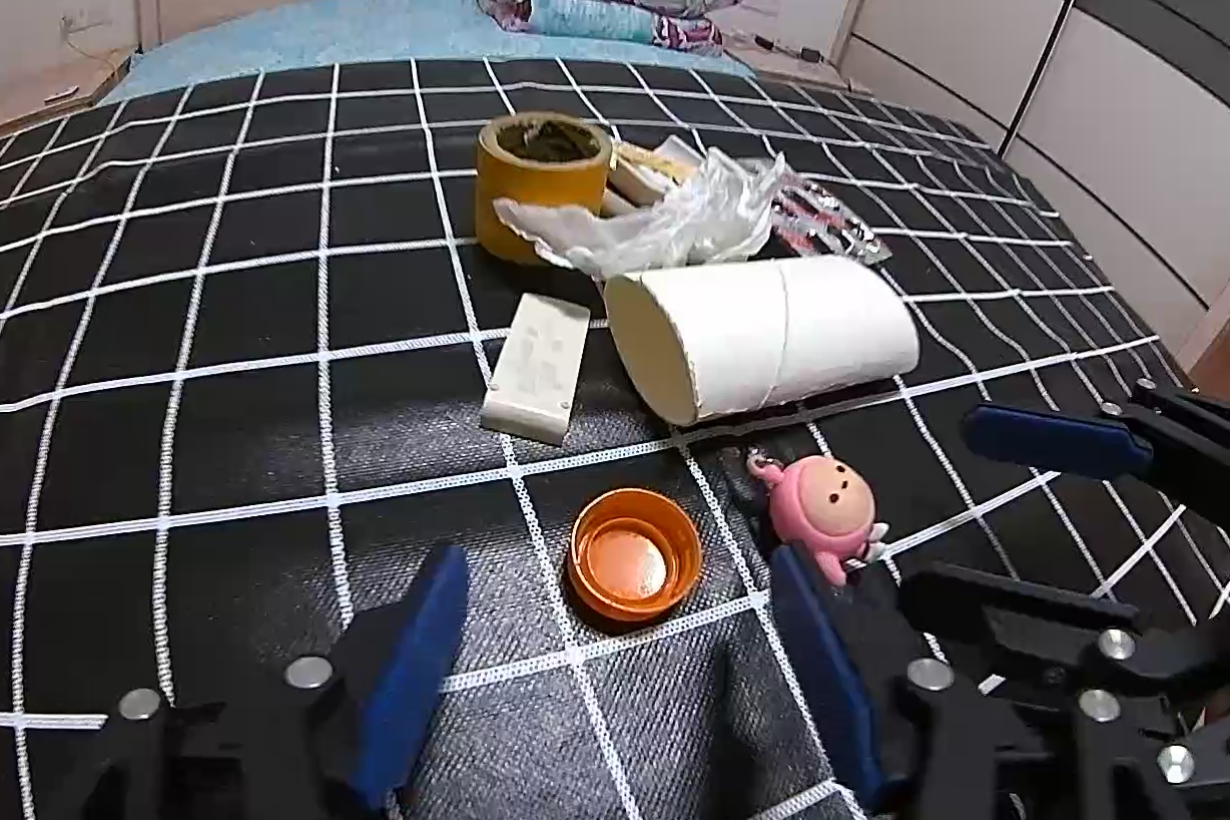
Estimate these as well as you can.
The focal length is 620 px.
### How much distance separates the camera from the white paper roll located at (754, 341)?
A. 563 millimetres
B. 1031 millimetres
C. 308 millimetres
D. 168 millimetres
D

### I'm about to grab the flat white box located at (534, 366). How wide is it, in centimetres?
2.4 centimetres

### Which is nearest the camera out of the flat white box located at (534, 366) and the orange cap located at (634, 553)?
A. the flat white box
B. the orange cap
B

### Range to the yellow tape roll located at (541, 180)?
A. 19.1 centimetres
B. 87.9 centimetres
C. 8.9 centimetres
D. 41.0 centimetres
A

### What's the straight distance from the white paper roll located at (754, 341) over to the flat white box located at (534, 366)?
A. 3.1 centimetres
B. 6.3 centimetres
B

